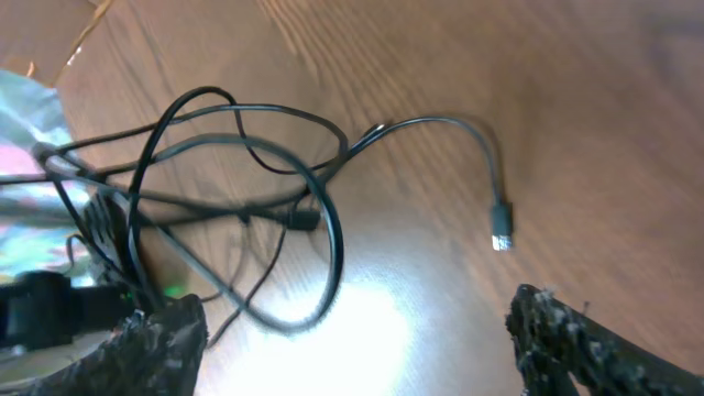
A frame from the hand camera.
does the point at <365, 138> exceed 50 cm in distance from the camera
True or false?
false
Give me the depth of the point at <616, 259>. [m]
0.276 m
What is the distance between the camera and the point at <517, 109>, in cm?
32.6 cm
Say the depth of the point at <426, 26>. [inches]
14.9 in
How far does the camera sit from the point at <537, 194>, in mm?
308 mm
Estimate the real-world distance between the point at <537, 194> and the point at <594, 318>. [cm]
10.7 cm
